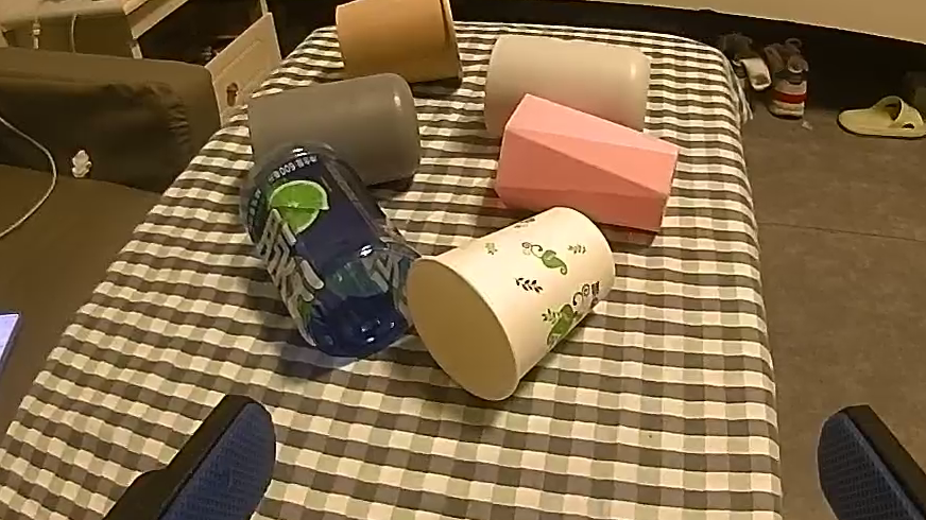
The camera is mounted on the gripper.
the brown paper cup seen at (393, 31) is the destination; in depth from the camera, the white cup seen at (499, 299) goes farther
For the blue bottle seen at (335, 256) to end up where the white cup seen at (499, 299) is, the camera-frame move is 3.0 in right, 0.6 in down and 0.7 in back.
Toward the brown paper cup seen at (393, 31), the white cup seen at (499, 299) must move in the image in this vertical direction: up.
